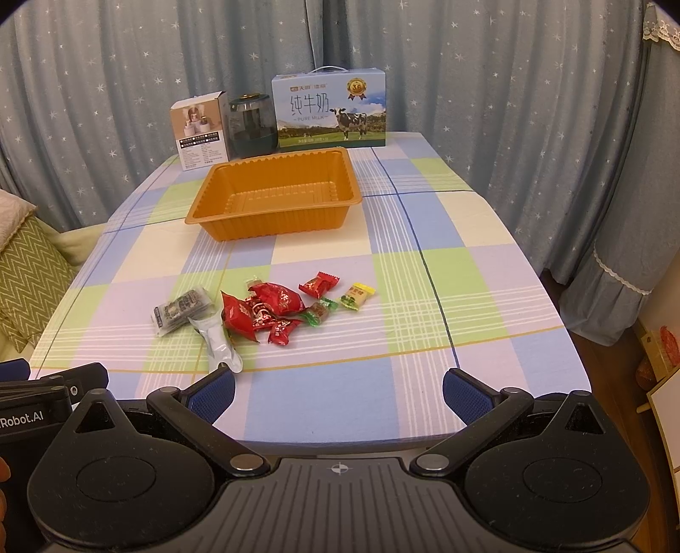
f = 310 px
Query: Measure point (456, 203) to point (75, 217), straight line. Measure in centimetres. Tell me briefly.
Result: approx 148.1 cm
Query: whats closer to the camera point (192, 356) or point (126, 102)
Tell me briefly.
Result: Should be point (192, 356).
Query: Quick one: depth of point (443, 180)? Measure in centimetres. Tell me briefly.
Result: About 62.3 cm.
Query: So how far is point (126, 102) from point (115, 421)? Measure in centimetres. Tell me briefly.
Result: Just about 118.3 cm.
Query: Tell me: point (75, 217) or point (502, 383), which is nearer the camera? Tell me briefly.
Result: Point (502, 383) is nearer the lens.
Query: Between point (443, 180) and point (192, 356), how far is it? Measure in centimetres. Tell me briefly.
Result: 57.8 cm or so.
